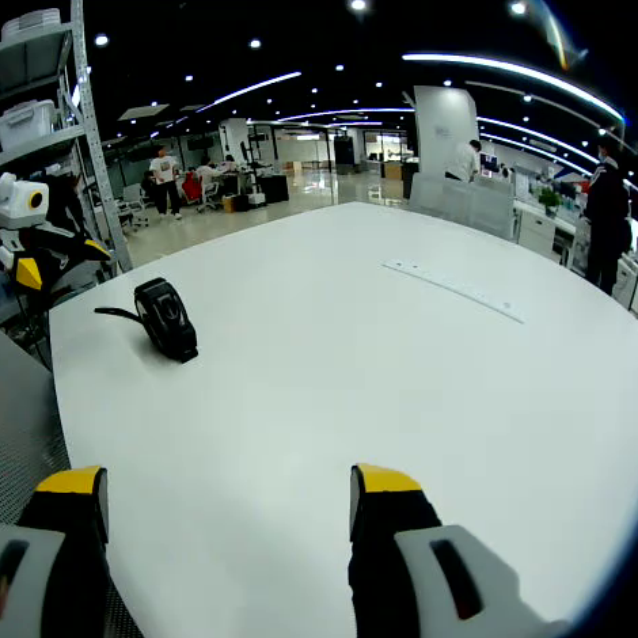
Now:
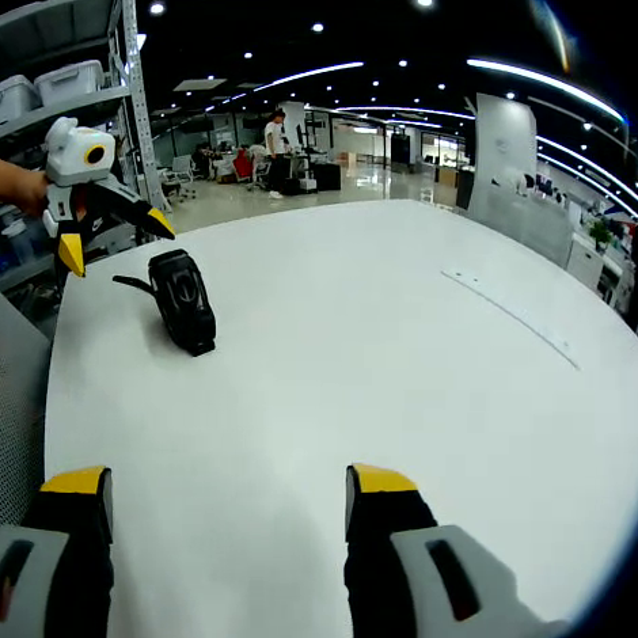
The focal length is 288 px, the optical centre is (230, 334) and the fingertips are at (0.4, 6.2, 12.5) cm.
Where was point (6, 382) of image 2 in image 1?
[16, 410]
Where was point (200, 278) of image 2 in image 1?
[179, 299]
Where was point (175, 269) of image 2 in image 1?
[159, 294]
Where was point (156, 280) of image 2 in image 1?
[143, 304]
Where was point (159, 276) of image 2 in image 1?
[146, 301]
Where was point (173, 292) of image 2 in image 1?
[159, 313]
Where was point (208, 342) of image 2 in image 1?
[192, 350]
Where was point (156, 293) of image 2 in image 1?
[143, 316]
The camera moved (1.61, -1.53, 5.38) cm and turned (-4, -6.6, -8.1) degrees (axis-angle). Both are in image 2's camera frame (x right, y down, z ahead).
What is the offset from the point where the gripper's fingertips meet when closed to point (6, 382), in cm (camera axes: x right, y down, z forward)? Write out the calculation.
Same point in image 1: (16, 410)
Lens distortion: too large to triangulate
Depth by eye ≈ 22.3 cm
Right of the camera ≈ -22.8 cm
Down from the camera ≈ 4.9 cm
Offset = (right, down, depth) - fingertips = (-22.8, 4.9, 22.3) - (0.4, 6.2, 12.5) = (-23.2, -1.3, 9.8) cm
Between the fingers? no
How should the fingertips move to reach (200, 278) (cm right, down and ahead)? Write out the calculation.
Same point in image 1: (179, 299)
Lens distortion: small
With the camera's turn undone = (179, 299) rotated by (4, 6.6, 8.1) degrees = (219, 274)
Disparity in x = 219 - 200 = 19 px
Pixels from centre = 219 - 230 = -11 px
Depth = (focal length * move right - pixels from centre * move ahead) / disparity = (288 * 1.61 - (-11) * 5.38) / 19 = (463.68 - (-59.18)) / 19 = 522.86 / 19 = 27.5 cm
Right of the camera = (x - centre x) * depth / focal length = (200 - 230) * 27.5 / 288 = -2.9 cm
Down from the camera = (y - centre y) * depth / focal length = (278 - 334) * 27.5 / 288 = -5.3 cm
Offset = (right, down, depth) - fingertips = (-2.9, -5.3, 27.5) - (0.4, 6.2, 12.5) = (-3.3, -11.5, 15.0) cm
Between the fingers? no
